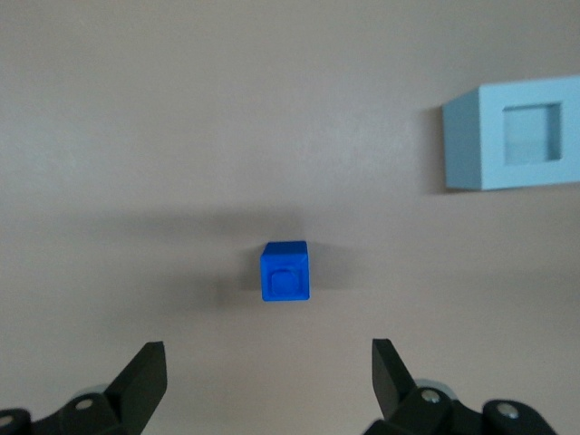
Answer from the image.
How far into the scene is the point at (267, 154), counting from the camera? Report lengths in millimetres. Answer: 387 mm.
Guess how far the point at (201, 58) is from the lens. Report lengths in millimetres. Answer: 378 mm.
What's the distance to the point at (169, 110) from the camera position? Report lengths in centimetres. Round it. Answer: 38 cm.
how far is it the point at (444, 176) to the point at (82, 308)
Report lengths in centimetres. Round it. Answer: 44 cm.
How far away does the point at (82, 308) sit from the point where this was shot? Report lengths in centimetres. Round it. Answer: 41 cm.
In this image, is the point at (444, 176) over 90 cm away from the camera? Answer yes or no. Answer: No.
